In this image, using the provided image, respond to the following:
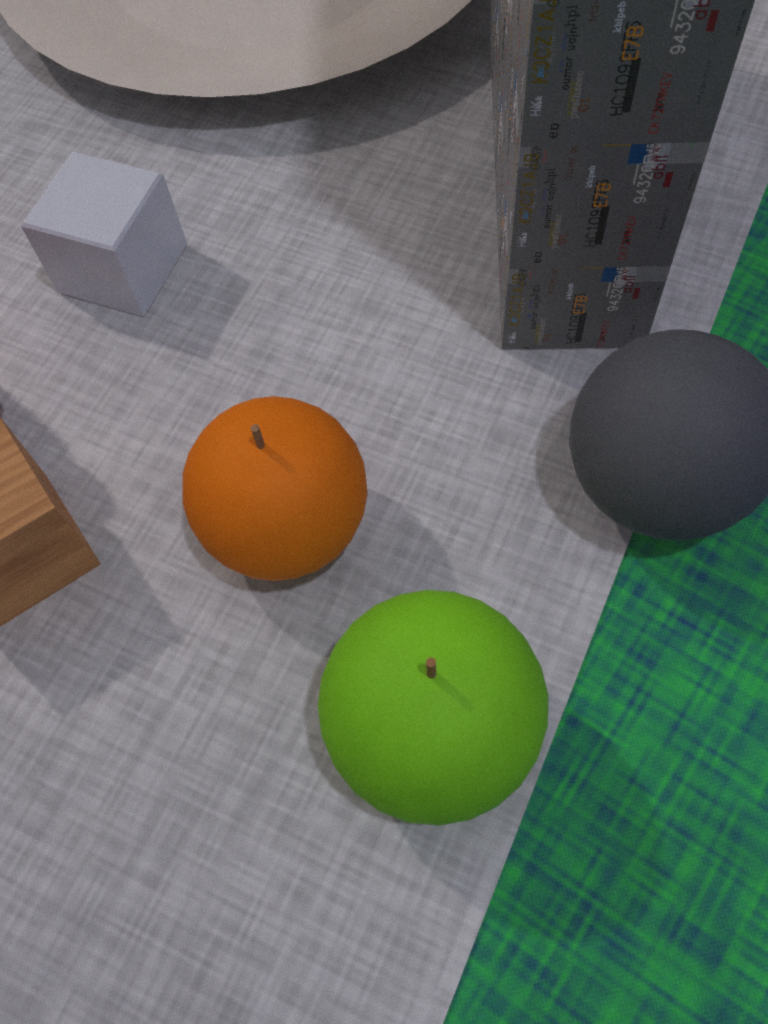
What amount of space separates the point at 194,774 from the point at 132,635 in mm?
53

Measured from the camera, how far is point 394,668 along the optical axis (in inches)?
9.69

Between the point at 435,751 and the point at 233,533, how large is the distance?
0.091 meters

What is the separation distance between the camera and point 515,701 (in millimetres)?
247

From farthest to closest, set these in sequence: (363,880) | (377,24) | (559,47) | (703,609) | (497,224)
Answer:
(377,24), (497,224), (703,609), (363,880), (559,47)

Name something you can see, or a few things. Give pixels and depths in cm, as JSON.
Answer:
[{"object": "block", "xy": [106, 233], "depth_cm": 34.5}]

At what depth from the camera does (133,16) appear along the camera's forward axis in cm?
45.4

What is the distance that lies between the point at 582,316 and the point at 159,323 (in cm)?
16.4

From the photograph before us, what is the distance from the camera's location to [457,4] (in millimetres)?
417

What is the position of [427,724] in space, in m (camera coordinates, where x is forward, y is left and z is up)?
(0.240, -0.011, -0.054)

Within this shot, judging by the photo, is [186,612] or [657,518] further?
[186,612]

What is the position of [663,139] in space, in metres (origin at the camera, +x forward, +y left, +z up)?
(0.269, -0.080, 0.106)

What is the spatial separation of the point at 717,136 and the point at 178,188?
0.761 feet

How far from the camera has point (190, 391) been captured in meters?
0.360

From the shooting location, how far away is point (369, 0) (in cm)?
45.0

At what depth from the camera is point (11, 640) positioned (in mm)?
319

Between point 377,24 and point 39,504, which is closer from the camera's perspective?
point 39,504

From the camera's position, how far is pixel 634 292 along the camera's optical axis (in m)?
0.329
